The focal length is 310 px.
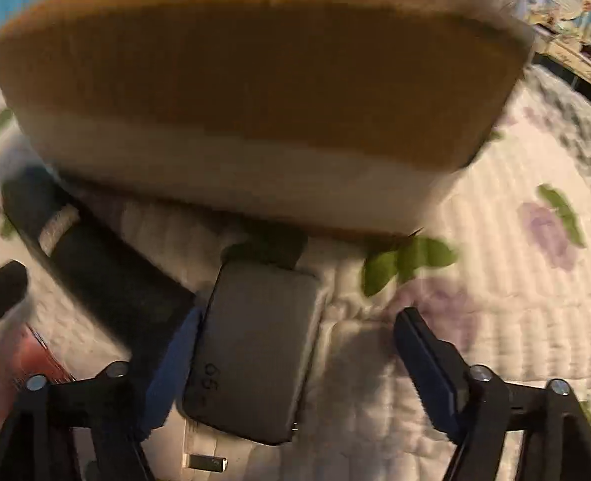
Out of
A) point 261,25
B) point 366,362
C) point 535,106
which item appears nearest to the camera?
point 261,25

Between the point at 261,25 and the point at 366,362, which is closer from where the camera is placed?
the point at 261,25

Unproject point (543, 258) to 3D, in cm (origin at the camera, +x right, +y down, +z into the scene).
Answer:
(13.1, 1.1, 12.4)

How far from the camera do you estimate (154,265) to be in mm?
138

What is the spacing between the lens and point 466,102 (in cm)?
6.2

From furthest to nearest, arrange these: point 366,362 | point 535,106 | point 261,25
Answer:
point 535,106 → point 366,362 → point 261,25

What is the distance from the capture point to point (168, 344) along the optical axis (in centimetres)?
8.3

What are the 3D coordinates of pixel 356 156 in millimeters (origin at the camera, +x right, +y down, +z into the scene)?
(18, -24, 87)

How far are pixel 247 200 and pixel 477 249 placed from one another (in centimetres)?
10.8

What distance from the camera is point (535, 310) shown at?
0.109 meters

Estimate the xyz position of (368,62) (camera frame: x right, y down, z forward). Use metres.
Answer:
(0.016, -0.040, 0.059)

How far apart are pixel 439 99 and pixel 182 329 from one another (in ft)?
0.330

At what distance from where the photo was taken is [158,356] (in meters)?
0.079

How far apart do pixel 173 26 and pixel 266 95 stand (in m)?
0.031

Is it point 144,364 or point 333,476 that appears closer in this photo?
point 144,364

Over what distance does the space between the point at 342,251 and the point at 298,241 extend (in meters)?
0.022

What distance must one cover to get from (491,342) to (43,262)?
9.00 inches

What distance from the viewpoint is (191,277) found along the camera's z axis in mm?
139

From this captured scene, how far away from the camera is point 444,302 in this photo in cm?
11.9

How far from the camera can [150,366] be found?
74 millimetres

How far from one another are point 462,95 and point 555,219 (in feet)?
0.477

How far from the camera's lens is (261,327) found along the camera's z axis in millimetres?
105

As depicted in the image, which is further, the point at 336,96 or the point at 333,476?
the point at 333,476
